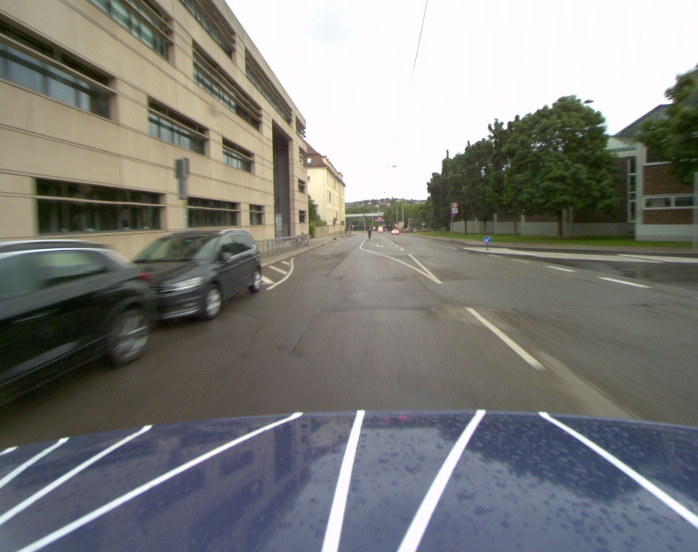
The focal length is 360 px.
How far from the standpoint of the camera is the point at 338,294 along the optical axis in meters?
9.34

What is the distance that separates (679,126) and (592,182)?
12.9 meters

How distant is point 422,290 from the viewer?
11.0 m

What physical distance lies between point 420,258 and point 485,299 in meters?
12.3

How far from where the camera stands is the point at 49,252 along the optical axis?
1096cm

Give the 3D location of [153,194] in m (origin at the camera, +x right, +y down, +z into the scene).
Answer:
(-8.62, -3.65, 15.83)

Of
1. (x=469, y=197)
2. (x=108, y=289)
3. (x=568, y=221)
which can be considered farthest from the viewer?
(x=469, y=197)

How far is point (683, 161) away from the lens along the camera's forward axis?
1922cm

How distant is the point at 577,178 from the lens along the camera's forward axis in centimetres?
2569

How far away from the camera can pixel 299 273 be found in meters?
13.9

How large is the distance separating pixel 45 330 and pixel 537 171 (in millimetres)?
32270

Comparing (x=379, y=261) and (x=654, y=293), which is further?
(x=379, y=261)

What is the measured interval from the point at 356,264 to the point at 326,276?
3593 mm

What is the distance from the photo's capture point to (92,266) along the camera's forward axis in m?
4.23

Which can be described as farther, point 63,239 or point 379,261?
point 379,261

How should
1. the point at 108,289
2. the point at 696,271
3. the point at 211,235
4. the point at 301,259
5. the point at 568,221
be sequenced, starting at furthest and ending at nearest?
the point at 568,221, the point at 211,235, the point at 301,259, the point at 696,271, the point at 108,289

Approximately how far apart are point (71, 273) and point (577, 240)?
3877cm

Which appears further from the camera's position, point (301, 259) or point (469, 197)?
point (469, 197)

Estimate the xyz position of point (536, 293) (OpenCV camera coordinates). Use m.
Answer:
(5.32, 0.47, 9.95)

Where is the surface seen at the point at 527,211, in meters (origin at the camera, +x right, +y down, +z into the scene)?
(16.70, -6.02, 31.93)

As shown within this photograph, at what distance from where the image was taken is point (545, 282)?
11896 millimetres

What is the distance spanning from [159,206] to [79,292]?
569 inches

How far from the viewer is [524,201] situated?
29214 millimetres
